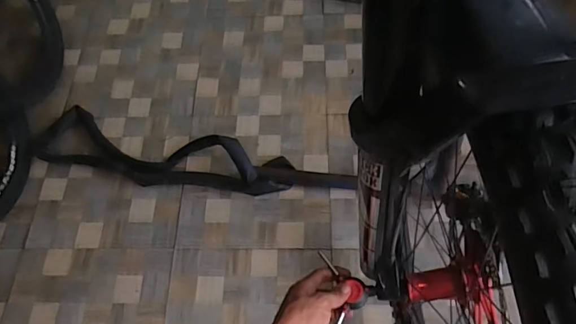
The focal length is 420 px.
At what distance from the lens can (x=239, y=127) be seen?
1221 millimetres

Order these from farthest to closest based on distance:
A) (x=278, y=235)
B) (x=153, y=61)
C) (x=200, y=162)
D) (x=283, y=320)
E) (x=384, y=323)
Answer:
(x=153, y=61), (x=200, y=162), (x=278, y=235), (x=384, y=323), (x=283, y=320)

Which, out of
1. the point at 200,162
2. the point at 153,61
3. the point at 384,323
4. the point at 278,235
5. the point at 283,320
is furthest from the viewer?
the point at 153,61

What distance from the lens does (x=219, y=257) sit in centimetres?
104.8

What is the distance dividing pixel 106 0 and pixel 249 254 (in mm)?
1050

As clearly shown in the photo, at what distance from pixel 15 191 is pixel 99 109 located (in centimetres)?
31.8

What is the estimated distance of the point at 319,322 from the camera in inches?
19.40

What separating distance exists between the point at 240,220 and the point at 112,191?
37.0 cm

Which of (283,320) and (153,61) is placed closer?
(283,320)

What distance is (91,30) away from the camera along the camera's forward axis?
1397 millimetres

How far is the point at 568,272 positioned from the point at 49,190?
1236 mm

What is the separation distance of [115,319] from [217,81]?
2.370ft

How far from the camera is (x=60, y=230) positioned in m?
1.107

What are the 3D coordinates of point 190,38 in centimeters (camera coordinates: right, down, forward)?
(-32.4, -41.0, 137.5)

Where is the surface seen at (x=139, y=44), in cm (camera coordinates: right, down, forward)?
(-49.0, -38.9, 137.5)

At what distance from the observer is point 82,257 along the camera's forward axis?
106.3 centimetres

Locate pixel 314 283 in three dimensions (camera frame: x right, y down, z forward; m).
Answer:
(0.035, 0.162, 0.554)

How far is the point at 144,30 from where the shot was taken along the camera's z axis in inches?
55.26

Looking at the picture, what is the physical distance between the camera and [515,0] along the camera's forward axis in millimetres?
272

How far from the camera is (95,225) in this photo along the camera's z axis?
43.48 inches

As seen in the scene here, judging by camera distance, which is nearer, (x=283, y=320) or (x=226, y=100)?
(x=283, y=320)

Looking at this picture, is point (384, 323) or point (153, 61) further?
point (153, 61)

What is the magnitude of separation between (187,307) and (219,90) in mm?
635
